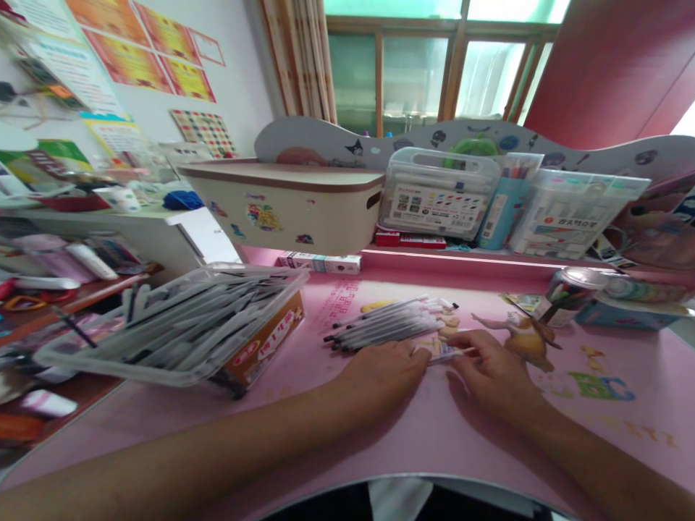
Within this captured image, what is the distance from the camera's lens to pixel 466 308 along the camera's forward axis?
39.0 cm

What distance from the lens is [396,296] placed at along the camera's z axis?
45.0cm

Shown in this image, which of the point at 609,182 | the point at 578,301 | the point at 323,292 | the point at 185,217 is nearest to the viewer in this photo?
the point at 609,182

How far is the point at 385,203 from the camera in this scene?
1.158 ft

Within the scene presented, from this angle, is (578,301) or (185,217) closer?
(578,301)

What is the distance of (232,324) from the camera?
0.828 feet

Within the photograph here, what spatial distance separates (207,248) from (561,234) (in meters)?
1.125

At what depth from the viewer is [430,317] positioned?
372mm

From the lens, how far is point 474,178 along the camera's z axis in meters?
0.288

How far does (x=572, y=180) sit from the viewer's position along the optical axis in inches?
8.62

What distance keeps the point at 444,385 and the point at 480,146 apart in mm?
453

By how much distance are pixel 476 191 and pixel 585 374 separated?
38.2 centimetres

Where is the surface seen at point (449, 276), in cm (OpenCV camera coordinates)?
(25.0, 5.3, 51.7)

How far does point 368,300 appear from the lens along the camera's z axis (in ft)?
1.471

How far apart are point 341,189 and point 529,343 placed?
41.3 cm

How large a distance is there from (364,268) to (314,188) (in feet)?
1.070

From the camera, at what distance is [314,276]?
54.7 cm

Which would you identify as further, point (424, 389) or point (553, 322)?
point (553, 322)

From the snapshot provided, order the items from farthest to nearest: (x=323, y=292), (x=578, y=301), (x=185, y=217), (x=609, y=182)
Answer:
1. (x=185, y=217)
2. (x=323, y=292)
3. (x=578, y=301)
4. (x=609, y=182)

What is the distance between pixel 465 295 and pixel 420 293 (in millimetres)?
96

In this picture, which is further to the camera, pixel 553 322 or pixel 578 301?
pixel 553 322

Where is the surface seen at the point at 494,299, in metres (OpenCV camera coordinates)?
(0.294, 0.108, 0.402)

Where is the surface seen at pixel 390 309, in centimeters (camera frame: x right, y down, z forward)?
(7.7, 11.8, 40.1)
